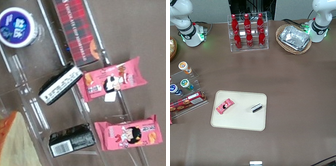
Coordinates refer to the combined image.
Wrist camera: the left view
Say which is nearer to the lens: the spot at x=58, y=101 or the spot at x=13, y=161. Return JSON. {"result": "spot at x=13, y=161"}
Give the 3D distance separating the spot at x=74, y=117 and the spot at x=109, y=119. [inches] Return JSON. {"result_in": 2.9}
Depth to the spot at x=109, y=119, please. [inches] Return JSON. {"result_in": 23.2}
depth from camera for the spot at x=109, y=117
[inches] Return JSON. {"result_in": 23.1}
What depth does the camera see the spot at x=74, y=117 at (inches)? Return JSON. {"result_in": 22.6}
